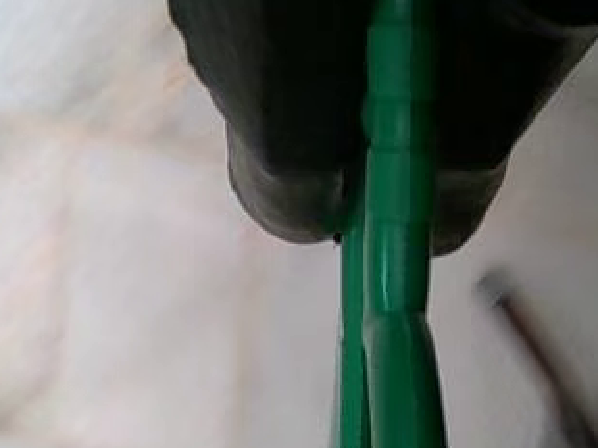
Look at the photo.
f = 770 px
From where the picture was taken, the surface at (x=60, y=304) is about 59.4 centimeters away.
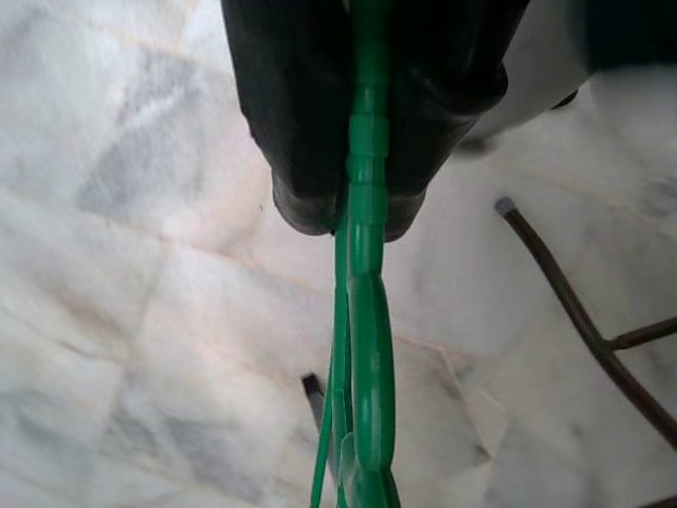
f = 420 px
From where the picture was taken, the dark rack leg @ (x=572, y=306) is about 59.1 centimeters away.
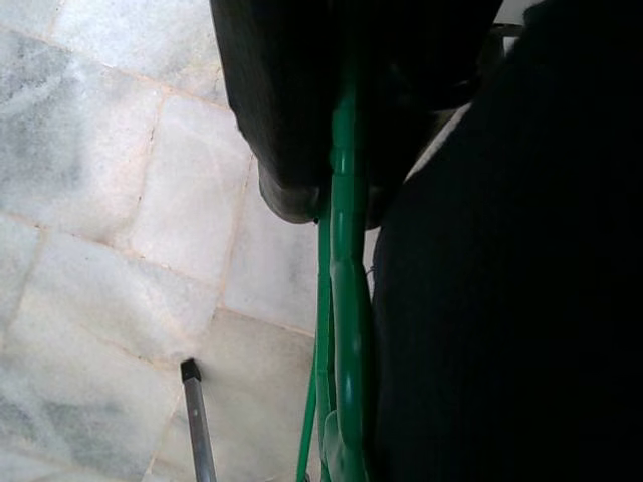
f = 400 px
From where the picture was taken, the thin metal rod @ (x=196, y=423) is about 55.1 centimeters away.
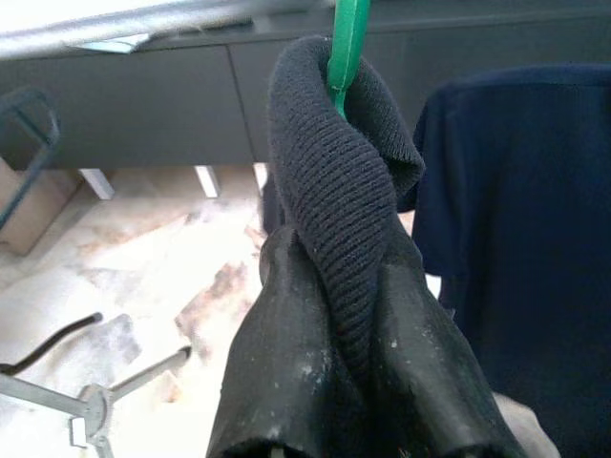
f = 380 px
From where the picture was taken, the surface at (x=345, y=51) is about 8.5 centimeters away.
